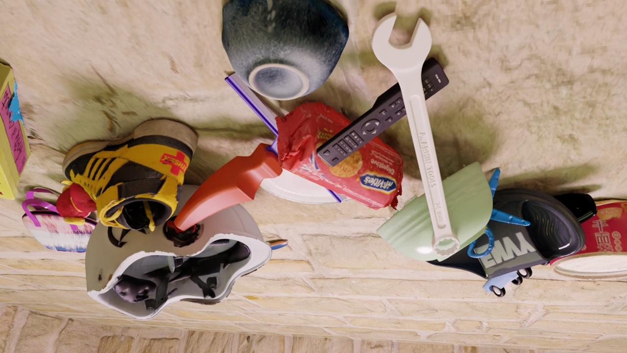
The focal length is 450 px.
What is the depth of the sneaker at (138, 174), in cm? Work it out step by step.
Edges: (62, 162), (190, 162)
Physical size across the line of sight ≈ 16.3 cm
Size in the image = 190 − 62 = 128 px
Distance from the camera = focal length × physical size / size in the image = 450 × 16.3 / 128 = 57.3 cm
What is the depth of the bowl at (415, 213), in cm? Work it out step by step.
Edges: (387, 243), (487, 180)
Physical size across the line of sight ≈ 14.5 cm
Size in the image = √((487 − 387)² + (243 − 180)²) = 118 px
Distance from the camera = focal length × physical size / size in the image = 450 × 14.5 / 118 = 55.3 cm
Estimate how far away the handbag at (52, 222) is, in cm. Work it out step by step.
Edges: (22, 201), (86, 249)
Physical size across the line of sight ≈ 14.7 cm
Size in the image = √((86 − 22)² + (249 − 201)²) = 80 px
Distance from the camera = focal length × physical size / size in the image = 450 × 14.7 / 80 = 82.7 cm
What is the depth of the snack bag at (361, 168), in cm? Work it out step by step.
Edges: (275, 120), (402, 177)
Physical size across the line of sight ≈ 15.6 cm
Size in the image = √((402 − 275)² + (177 − 120)²) = 139 px
Distance from the camera = focal length × physical size / size in the image = 450 × 15.6 / 139 = 50.5 cm
